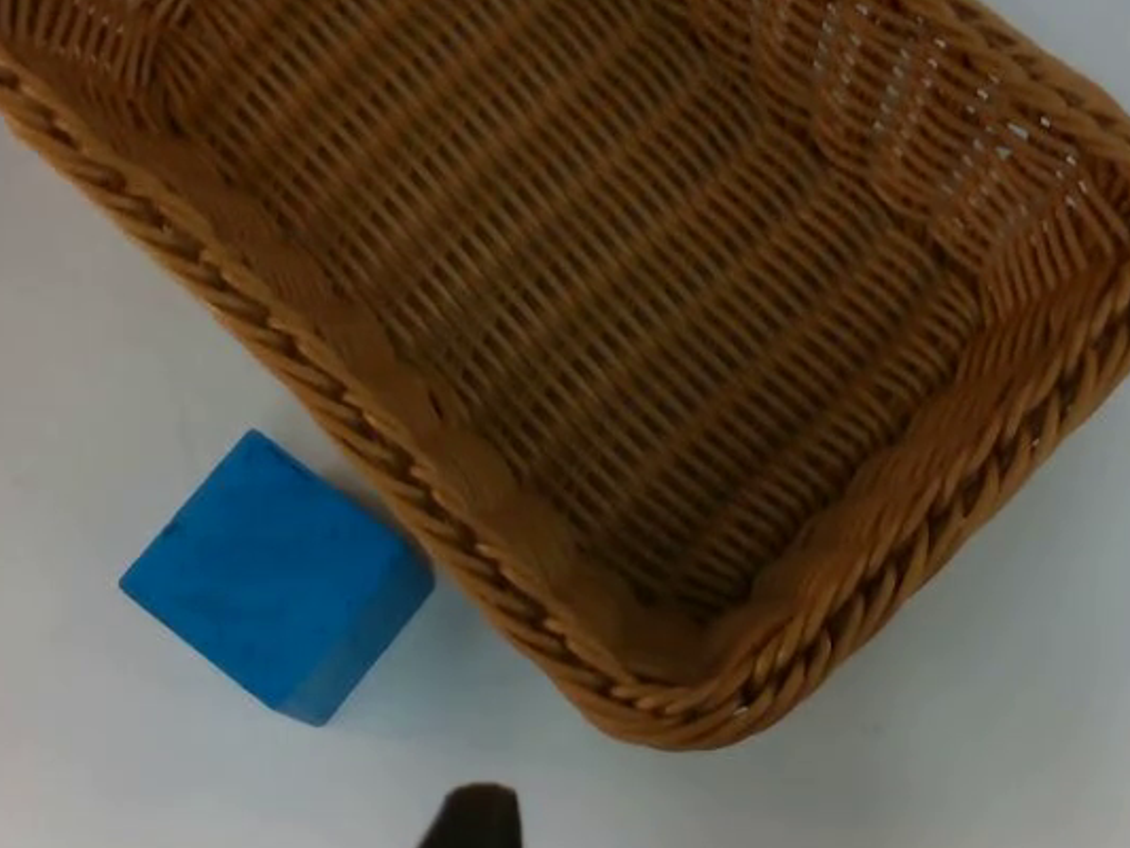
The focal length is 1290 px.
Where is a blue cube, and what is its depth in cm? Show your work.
Position in the image: (272, 573)
Opposite edges: (186, 504), (377, 656)
Size in the image = √((377 − 186)² + (656 − 504)²) = 244 px
Actual size ≈ 6.1 cm
Distance = focal length × actual size / size in the image = 1290 × 6.1 / 244 = 32.2 cm
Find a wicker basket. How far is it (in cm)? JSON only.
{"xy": [696, 297], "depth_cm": 35.4}
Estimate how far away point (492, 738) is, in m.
0.340
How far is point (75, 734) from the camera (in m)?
0.345
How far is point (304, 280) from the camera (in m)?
0.334
